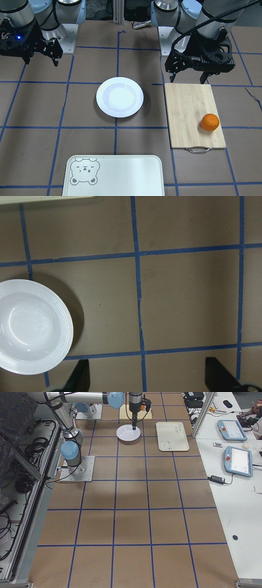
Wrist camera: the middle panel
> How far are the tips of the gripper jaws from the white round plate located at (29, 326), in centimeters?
Around 38.6 centimeters to the white round plate located at (29, 326).
